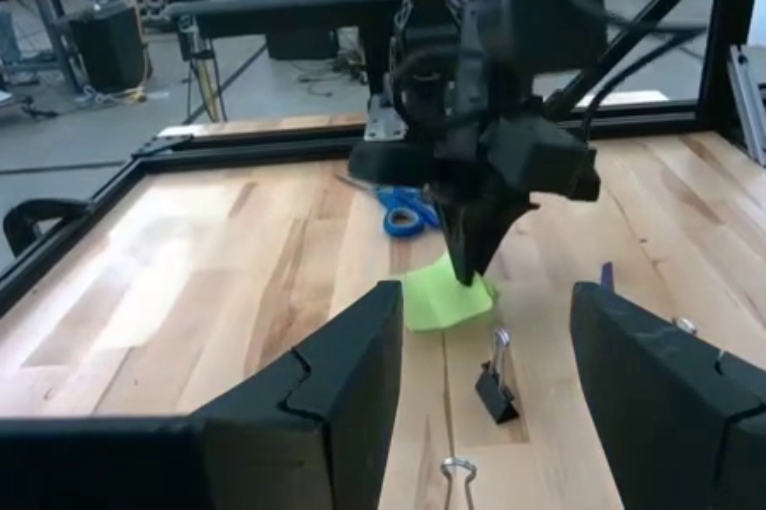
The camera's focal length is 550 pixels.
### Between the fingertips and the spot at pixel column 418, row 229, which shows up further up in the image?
the spot at pixel column 418, row 229

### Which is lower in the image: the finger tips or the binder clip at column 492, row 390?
the binder clip at column 492, row 390

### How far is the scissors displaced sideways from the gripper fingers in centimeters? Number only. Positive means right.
-4.1

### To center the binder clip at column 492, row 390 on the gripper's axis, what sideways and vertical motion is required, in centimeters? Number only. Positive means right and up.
2.3, -16.6

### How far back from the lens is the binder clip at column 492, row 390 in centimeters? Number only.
34.0

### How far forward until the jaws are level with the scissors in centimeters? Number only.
41.5

